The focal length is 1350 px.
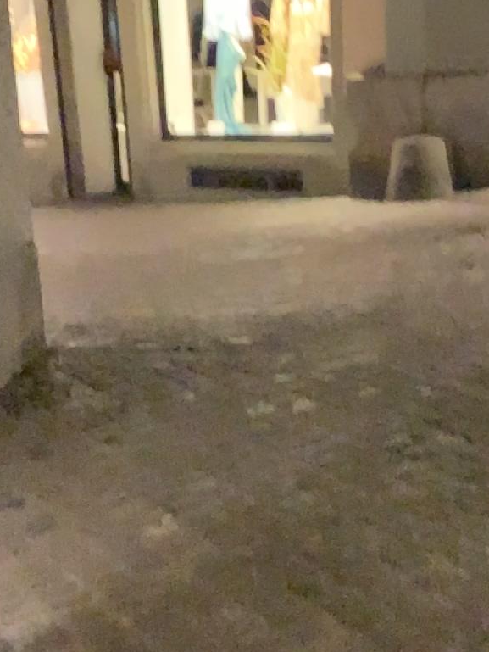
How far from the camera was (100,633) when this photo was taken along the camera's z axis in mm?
2804

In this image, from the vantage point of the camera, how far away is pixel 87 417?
13.8ft

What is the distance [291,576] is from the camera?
9.60 feet

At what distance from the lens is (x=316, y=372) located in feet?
14.0

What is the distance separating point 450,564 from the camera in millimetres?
2884
